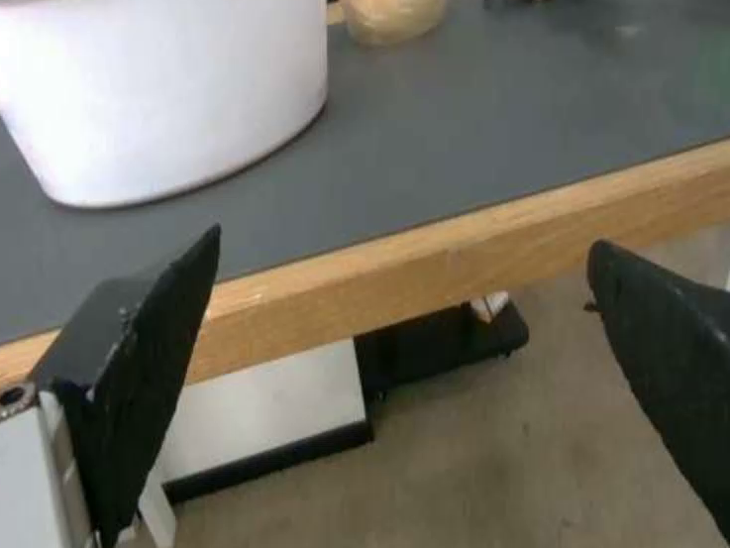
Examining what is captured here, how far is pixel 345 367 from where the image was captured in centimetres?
112.4

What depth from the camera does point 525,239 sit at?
0.210 metres

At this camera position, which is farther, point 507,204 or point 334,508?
point 334,508

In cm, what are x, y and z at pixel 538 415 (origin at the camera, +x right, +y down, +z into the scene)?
(40.1, 24.5, 112.2)

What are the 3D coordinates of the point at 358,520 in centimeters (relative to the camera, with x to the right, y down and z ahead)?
(-1.4, 39.1, 103.3)

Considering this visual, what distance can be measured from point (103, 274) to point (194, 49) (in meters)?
0.092

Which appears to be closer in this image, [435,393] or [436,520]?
[436,520]

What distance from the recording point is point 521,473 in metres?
1.031

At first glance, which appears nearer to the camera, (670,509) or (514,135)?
(514,135)

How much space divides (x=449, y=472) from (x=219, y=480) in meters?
0.540

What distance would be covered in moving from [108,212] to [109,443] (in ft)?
0.723

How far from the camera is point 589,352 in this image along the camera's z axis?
4.017 feet

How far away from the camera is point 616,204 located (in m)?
0.212

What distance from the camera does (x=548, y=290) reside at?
142.4cm

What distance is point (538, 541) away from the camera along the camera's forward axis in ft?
3.047

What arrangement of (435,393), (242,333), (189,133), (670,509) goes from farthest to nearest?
(435,393) → (670,509) → (189,133) → (242,333)

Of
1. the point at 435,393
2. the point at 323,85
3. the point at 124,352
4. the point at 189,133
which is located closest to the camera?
the point at 124,352

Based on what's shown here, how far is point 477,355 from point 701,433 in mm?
1182

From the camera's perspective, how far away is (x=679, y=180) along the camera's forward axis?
21.3 centimetres

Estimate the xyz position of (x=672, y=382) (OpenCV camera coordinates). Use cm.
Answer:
(6.0, 1.6, 9.5)

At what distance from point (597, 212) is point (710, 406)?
0.454 ft

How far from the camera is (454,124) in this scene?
278mm

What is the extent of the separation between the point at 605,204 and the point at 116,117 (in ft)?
0.770
